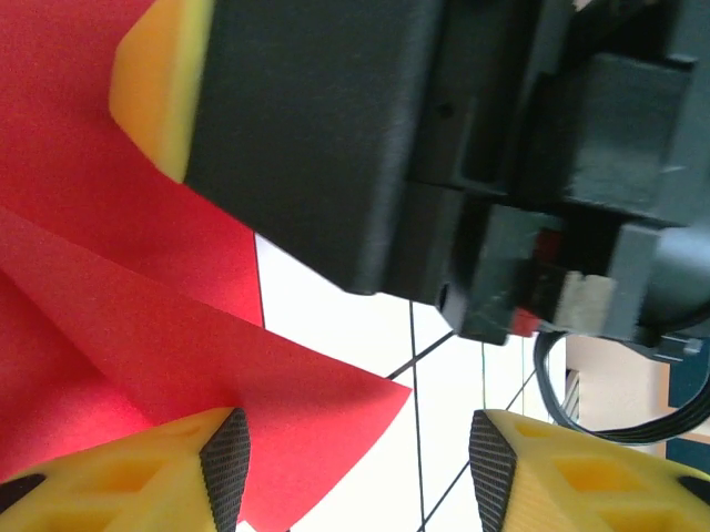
Prompt: Left or right of the gripper: the red sheet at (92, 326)?
Response: left

Prompt: Determine, in the wrist camera frame, whether the TCP must shift up or down to point straight at the red sheet.
Response: up

Prompt: Approach-axis distance from fingertips to the red sheet, please. (Unit: cm) Just the number.
Response: 0.8

